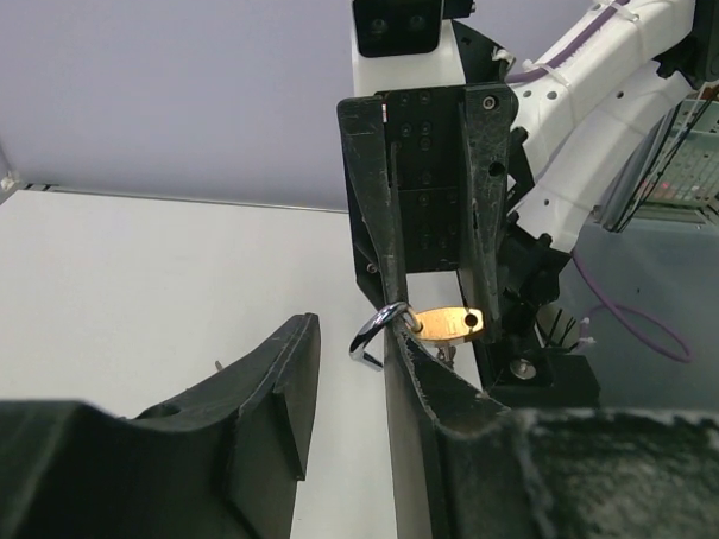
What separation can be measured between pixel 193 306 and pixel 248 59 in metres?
0.364

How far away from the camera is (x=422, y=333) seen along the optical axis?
18.2cm

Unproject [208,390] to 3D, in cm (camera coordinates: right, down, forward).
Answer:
(-2.8, 2.2, 8.5)

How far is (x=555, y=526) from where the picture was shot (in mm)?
30

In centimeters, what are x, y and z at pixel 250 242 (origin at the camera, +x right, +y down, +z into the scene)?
(-16.2, -4.0, 69.4)

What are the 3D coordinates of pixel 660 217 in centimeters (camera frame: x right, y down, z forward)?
(56.3, -9.7, 85.8)

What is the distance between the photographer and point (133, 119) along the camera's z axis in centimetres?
73.2

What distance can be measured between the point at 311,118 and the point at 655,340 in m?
0.585

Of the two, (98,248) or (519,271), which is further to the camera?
(98,248)

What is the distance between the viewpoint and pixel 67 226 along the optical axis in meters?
0.687

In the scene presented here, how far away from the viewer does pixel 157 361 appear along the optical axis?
0.515 m

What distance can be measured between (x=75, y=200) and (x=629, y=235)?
92.7cm

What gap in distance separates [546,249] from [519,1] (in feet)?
1.190

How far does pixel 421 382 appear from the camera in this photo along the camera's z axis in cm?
8.9

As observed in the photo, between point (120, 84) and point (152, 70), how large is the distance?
59 millimetres

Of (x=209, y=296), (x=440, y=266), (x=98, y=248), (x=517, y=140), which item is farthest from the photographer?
(x=98, y=248)

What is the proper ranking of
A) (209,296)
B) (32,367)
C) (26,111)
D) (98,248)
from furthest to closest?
1. (26,111)
2. (98,248)
3. (209,296)
4. (32,367)

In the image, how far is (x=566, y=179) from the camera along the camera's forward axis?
466 millimetres

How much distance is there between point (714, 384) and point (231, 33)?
78.1 cm

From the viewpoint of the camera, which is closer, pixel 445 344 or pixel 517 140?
pixel 445 344

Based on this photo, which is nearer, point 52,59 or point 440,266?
point 440,266

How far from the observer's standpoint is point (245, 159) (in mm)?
775

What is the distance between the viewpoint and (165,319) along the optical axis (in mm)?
563
